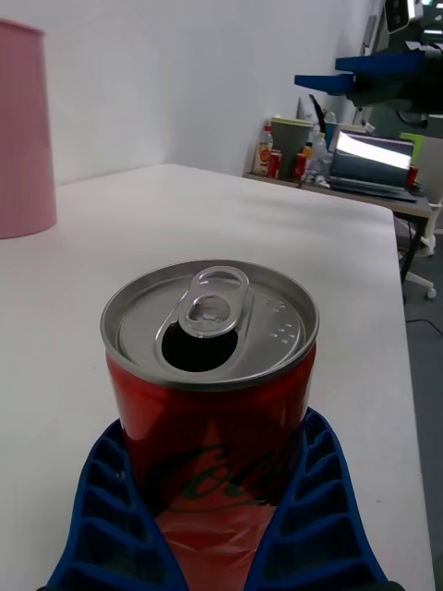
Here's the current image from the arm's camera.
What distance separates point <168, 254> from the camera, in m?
0.455 meters
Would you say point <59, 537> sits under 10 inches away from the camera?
Yep
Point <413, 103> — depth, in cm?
50.2 centimeters
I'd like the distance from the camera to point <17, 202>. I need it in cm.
43.0 centimeters
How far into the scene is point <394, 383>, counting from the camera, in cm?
28.3 centimeters
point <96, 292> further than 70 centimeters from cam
Nope
